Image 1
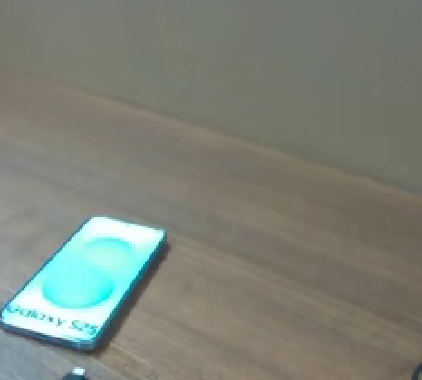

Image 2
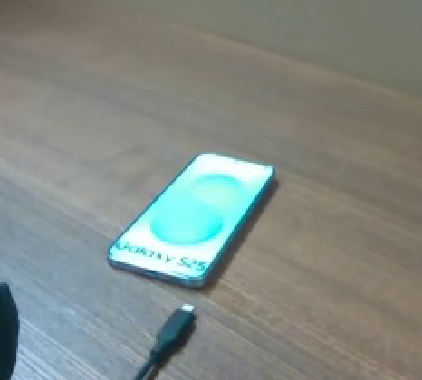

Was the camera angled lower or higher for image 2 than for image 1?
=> Lower
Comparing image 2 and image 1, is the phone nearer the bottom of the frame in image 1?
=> Yes
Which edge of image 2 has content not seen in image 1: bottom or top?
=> Bottom
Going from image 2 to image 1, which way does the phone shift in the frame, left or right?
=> Left
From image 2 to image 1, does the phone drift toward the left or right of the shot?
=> Left
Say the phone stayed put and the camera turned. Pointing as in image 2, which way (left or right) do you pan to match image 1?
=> Right
